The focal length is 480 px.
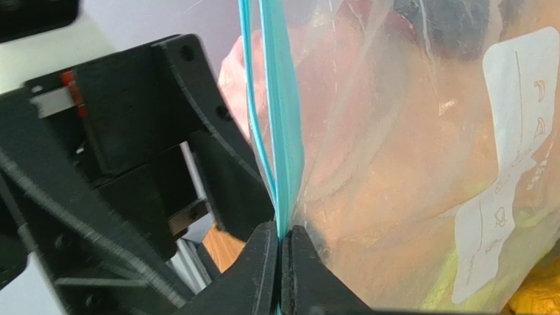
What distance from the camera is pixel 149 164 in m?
0.22

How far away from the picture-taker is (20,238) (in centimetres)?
27.6

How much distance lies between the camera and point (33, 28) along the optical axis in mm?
197

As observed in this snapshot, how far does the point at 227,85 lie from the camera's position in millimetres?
662

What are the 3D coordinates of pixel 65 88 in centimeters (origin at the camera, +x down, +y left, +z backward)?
(-2.8, 8.8, -19.6)

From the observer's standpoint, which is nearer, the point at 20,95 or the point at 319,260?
the point at 319,260

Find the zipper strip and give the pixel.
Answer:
(265,82)

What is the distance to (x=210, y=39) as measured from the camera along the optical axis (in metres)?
0.73

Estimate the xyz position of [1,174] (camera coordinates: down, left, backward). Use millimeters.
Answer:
(6, 102, -171)

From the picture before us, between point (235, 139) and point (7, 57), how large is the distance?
0.10m

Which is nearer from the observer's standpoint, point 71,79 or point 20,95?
point 20,95

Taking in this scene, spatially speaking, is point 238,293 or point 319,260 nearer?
point 238,293

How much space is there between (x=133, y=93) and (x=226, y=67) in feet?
1.52

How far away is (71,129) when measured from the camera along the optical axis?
0.20 m

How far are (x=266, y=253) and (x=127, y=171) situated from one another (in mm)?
119

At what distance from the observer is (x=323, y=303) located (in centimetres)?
8.5

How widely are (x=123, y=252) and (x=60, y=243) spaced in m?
0.04

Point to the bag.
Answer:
[433,93]

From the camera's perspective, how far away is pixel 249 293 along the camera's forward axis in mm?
91
